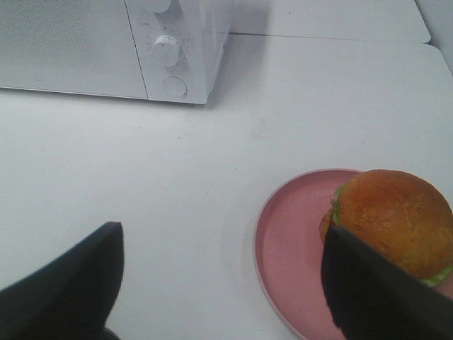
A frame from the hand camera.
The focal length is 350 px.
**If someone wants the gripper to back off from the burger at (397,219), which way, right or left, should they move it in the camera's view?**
left

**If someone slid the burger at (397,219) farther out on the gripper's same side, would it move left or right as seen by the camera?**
right

